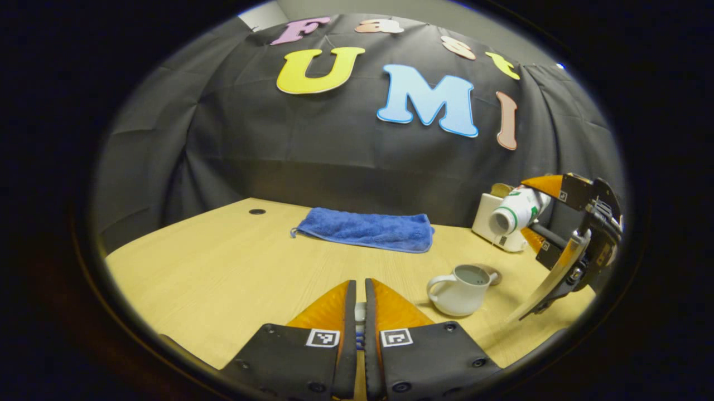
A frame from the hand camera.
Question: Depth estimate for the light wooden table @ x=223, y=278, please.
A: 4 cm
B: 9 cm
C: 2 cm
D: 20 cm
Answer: D

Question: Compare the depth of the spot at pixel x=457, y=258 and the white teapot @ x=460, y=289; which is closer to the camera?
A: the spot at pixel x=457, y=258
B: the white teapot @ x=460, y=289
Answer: B

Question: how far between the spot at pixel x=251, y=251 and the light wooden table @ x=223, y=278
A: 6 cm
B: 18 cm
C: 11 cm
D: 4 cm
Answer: C

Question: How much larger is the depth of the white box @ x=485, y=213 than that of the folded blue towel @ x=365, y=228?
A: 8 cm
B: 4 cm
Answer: A

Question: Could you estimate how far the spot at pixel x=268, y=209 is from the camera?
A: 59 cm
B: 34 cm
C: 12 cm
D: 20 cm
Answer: A

